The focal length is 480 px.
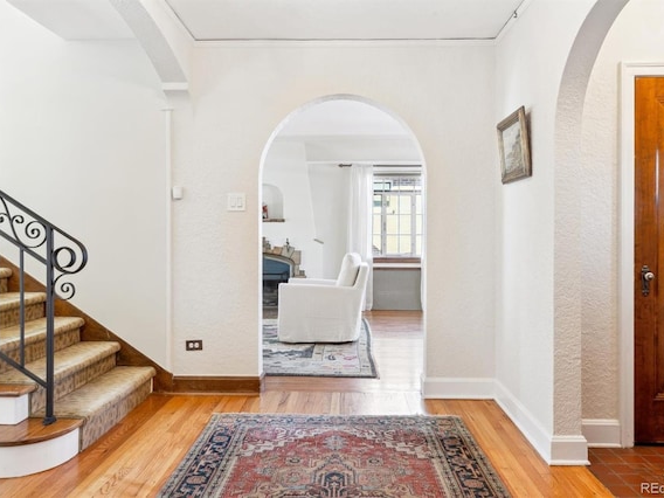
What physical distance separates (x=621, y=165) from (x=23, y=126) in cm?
385

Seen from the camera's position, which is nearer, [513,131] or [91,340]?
[513,131]

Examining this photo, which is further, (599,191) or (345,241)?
(345,241)

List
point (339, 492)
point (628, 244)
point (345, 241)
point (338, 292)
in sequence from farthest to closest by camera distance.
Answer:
point (345, 241) > point (338, 292) > point (628, 244) > point (339, 492)

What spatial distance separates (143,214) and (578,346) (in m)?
2.86

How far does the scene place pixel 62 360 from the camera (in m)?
2.92

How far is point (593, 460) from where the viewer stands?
7.83 feet

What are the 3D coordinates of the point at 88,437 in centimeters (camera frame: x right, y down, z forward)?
(-126, 98, 252)

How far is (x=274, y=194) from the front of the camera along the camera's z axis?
7.89 meters

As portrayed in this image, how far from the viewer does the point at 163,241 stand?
3.44 metres

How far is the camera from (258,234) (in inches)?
136

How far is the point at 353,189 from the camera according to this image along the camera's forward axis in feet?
24.8

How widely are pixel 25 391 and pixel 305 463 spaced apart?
143 centimetres

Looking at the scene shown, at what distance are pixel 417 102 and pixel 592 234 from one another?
58.1 inches

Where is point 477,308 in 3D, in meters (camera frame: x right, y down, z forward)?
(1.01, 0.41, 3.34)

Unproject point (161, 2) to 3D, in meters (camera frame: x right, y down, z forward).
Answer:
(-0.99, -1.43, 2.83)

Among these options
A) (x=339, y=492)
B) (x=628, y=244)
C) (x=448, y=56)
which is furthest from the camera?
(x=448, y=56)

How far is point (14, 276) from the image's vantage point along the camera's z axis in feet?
11.2

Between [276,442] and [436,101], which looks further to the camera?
[436,101]

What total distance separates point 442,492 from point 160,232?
248cm

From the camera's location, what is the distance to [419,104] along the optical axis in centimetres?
335

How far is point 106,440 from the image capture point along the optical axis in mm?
2619

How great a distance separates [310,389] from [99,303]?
5.34ft
